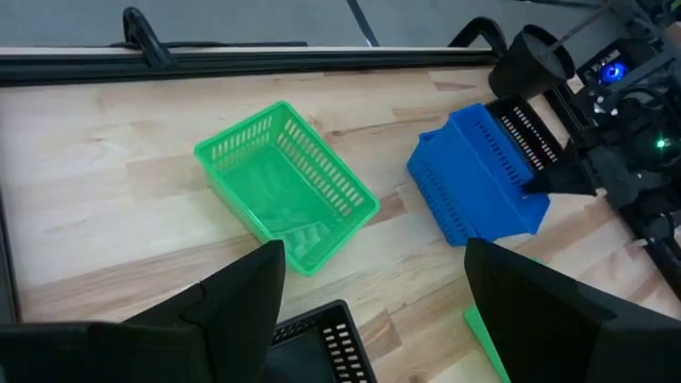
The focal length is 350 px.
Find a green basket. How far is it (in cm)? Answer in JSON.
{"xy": [284, 182], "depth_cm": 38.3}
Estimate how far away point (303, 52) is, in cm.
45.8
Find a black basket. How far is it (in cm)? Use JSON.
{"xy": [317, 354], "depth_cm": 32.2}
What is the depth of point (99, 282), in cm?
27.6
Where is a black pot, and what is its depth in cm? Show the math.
Pixel: (524, 75)
Edge pixels: (514, 39), (541, 93)
Span in the image = sqrt((541 - 514)^2 + (93 - 39)^2) = 60 px
Real span: about 10.4 cm
Depth = focal length * real span / span in the image = 350 * 10.4 / 60 = 60.7 cm
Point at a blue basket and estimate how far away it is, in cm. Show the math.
Pixel: (469, 168)
Edge pixels: (445, 124), (506, 235)
Span in the image = sqrt((506 - 445)^2 + (235 - 124)^2) = 127 px
Real span: about 14.2 cm
Depth = focal length * real span / span in the image = 350 * 14.2 / 127 = 39.1 cm
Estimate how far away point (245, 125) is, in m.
0.328
